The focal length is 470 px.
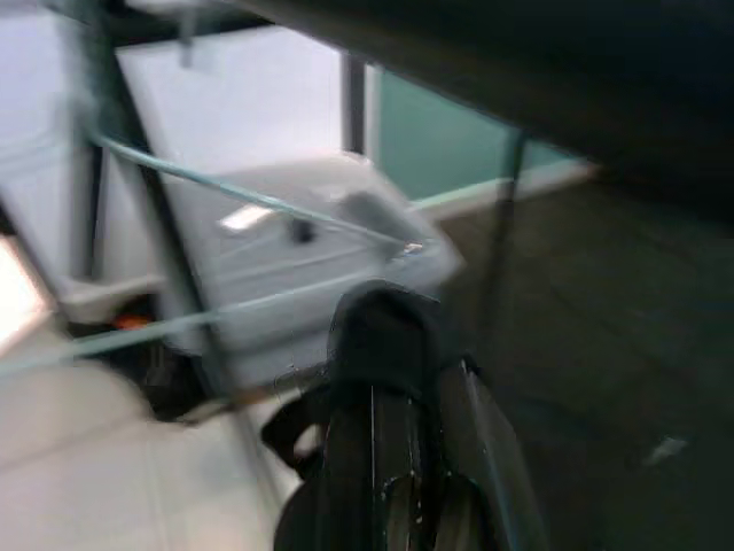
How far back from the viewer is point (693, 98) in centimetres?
11.7

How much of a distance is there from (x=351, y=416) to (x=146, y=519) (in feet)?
3.19

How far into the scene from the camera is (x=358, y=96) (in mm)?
1184

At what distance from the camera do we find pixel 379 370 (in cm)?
8.2

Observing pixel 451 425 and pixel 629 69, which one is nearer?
pixel 451 425

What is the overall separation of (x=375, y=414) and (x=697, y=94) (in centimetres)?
11.5

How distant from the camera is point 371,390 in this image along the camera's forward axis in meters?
0.08

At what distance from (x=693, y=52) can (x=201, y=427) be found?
3.405 ft

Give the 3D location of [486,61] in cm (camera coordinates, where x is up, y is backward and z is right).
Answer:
(6.3, -14.2, 3.7)

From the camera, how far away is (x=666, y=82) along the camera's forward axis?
11.9 cm

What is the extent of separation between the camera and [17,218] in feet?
3.09

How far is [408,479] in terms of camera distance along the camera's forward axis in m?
0.07

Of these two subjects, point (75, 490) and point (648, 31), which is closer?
point (648, 31)

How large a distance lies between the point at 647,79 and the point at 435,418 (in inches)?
4.22

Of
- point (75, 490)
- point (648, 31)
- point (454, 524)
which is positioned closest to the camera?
point (454, 524)

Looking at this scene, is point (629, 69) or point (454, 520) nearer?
point (454, 520)

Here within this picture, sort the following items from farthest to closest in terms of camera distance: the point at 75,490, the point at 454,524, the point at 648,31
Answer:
the point at 75,490
the point at 648,31
the point at 454,524

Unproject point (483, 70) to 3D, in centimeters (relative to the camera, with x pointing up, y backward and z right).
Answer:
(6.2, -14.4, 3.7)

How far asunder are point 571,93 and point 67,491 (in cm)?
103.4

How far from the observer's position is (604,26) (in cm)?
12.3

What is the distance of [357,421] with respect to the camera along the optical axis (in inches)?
2.97

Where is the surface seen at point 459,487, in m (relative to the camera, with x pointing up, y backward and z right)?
(-0.032, -0.067, 0.014)

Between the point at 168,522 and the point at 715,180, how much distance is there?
3.207ft
